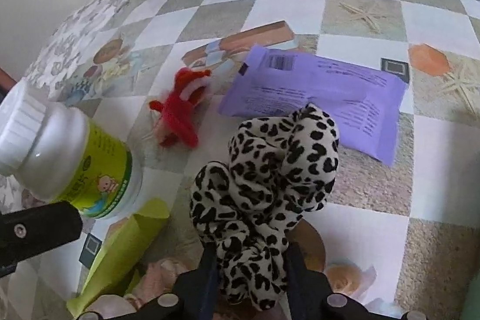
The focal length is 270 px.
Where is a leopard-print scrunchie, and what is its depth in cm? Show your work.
Position in the image: (266, 186)
Edge pixels: (198, 171), (302, 218)
Apparent span = √((302 - 198)² + (218 - 171)²) = 114 px
True span ≈ 5.1 cm
Depth = focal length × true span / apparent span = 270 × 5.1 / 114 = 12.1 cm
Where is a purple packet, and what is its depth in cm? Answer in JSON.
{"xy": [322, 95], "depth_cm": 14.0}
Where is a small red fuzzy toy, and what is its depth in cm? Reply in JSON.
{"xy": [181, 108], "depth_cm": 16.1}
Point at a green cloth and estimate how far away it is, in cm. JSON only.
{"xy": [122, 251], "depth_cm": 11.0}
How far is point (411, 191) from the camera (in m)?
0.120
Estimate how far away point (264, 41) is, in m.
0.188
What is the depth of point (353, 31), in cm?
16.6
